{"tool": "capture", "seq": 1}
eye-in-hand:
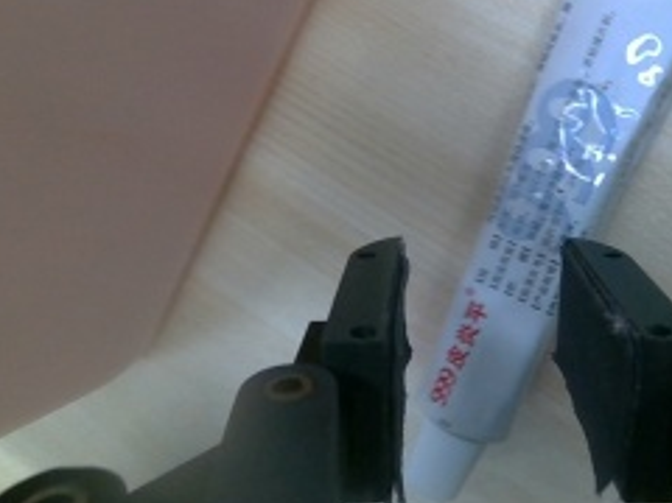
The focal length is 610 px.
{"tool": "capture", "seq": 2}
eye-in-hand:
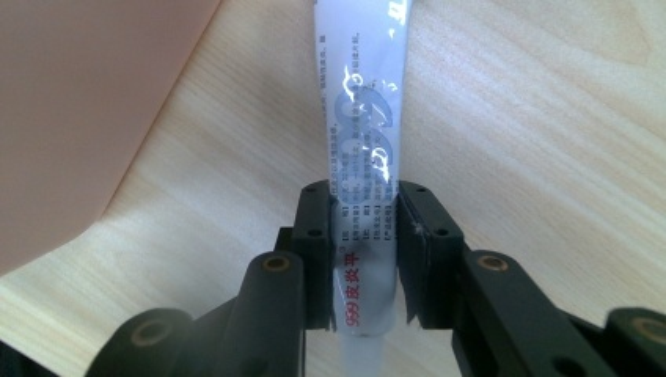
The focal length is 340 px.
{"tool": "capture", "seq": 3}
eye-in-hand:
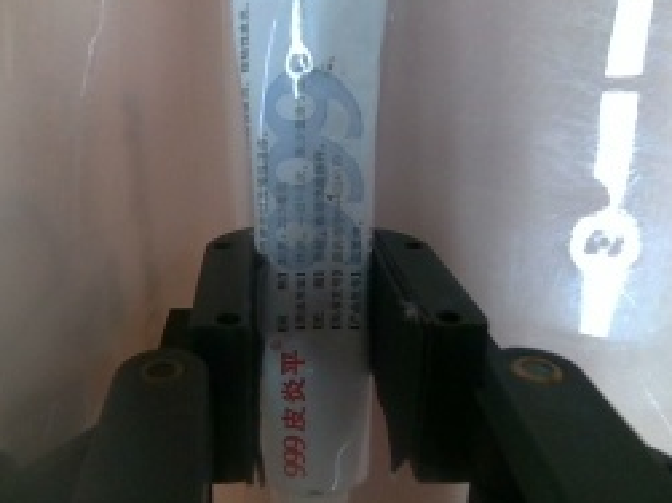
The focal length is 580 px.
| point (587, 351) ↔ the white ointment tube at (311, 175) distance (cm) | 7.3 |
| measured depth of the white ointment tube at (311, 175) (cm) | 8.7 |
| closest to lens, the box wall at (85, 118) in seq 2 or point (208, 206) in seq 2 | box wall at (85, 118) in seq 2 |
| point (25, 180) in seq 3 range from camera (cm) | 13.4 |
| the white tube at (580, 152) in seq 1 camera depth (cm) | 10.7 |
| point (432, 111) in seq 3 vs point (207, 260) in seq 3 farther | point (432, 111) in seq 3 |
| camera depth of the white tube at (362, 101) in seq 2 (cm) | 8.4 |
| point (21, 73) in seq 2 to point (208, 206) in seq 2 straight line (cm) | 7.4 |
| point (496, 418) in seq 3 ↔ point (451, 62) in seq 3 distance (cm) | 6.9 |
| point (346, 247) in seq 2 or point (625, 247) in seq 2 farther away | point (625, 247) in seq 2 |
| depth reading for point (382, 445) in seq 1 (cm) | 7.4 |
